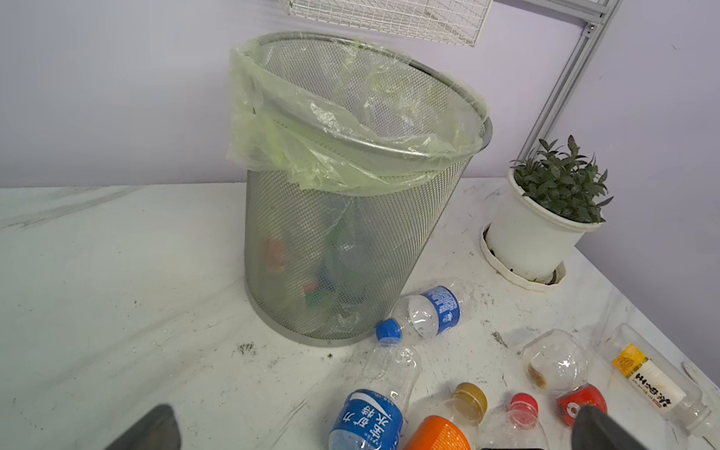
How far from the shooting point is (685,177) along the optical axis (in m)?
0.690

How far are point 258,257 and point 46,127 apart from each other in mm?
370

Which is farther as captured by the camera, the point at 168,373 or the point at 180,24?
the point at 180,24

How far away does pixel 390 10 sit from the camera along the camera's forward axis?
24.02 inches

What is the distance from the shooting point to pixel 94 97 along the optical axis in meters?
0.549

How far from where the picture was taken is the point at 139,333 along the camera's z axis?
0.453 m

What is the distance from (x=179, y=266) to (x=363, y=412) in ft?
1.013

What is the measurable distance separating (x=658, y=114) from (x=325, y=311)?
735 mm

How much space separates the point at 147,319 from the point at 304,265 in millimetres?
206

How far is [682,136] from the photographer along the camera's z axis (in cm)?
68.5

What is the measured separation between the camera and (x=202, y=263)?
1.783 ft

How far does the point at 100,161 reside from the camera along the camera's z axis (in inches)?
23.87

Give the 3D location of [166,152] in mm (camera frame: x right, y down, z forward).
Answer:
(-309, -110, 636)

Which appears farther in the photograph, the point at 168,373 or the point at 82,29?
the point at 82,29

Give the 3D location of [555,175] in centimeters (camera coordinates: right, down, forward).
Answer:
(31.6, -7.6, 61.0)

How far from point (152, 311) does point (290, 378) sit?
7.09 inches

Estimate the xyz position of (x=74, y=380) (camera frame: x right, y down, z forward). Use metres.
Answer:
(-0.279, 0.141, 0.403)

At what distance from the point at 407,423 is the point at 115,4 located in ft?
1.945

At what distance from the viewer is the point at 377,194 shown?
331 mm

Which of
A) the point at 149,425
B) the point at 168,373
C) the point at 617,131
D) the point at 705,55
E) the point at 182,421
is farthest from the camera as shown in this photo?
the point at 617,131

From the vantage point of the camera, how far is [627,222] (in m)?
0.788

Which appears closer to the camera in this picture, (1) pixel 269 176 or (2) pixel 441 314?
(1) pixel 269 176

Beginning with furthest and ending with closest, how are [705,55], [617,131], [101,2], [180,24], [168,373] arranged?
[617,131]
[705,55]
[180,24]
[101,2]
[168,373]
